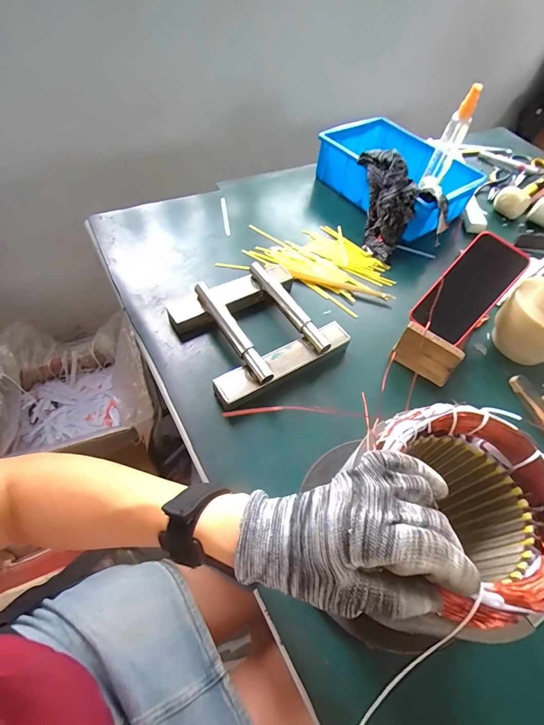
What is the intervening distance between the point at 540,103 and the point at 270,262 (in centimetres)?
159.0

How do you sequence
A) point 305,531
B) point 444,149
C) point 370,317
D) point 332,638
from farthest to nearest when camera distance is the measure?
point 444,149 → point 370,317 → point 332,638 → point 305,531

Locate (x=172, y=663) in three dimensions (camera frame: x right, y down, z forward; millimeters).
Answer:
(-120, 365, 438)

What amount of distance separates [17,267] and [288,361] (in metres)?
1.100

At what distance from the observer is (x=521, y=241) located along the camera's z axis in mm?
693

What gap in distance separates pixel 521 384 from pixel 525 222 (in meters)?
0.470

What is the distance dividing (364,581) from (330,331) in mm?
340

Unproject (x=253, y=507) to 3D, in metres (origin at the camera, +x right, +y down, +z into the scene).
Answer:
(-0.012, 0.095, 0.236)

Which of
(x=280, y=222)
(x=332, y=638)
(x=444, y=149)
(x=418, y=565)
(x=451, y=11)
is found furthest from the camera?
(x=451, y=11)

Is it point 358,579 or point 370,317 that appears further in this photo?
point 370,317

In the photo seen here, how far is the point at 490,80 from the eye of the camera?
52.82 inches

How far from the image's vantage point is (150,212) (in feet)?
2.083

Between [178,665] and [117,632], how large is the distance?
3.34 inches

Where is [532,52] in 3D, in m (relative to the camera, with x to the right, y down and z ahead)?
(0.972, -1.158, 1.346)

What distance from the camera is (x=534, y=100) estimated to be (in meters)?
1.438

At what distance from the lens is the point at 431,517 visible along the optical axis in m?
0.207

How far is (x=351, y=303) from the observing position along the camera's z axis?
584 millimetres

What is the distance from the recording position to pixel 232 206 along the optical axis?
2.642ft

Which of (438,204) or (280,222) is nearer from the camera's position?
(438,204)

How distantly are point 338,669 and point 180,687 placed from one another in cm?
22.4

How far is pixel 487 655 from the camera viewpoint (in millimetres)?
329

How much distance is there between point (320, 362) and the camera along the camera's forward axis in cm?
50.1

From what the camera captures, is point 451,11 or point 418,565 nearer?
point 418,565
